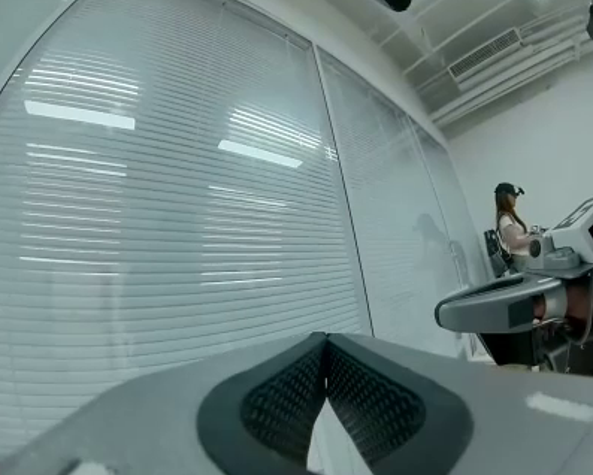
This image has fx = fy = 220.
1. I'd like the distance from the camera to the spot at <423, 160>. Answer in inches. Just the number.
62.6
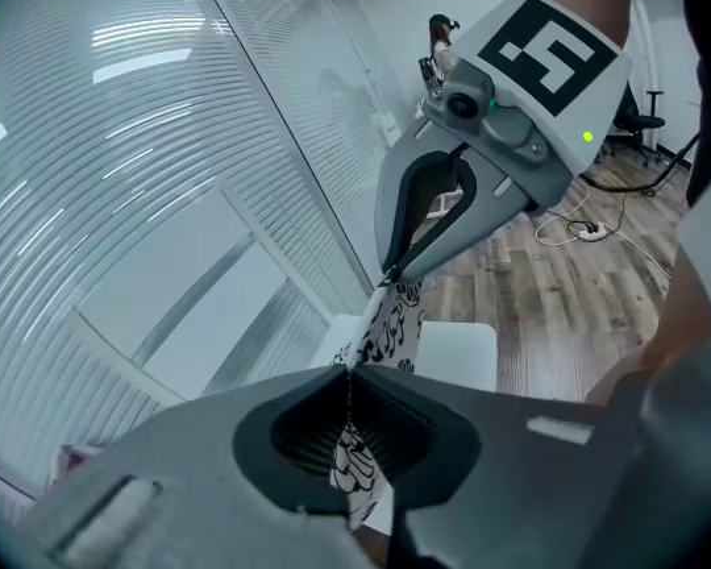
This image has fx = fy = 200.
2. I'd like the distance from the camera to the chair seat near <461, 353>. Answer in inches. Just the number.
13.7
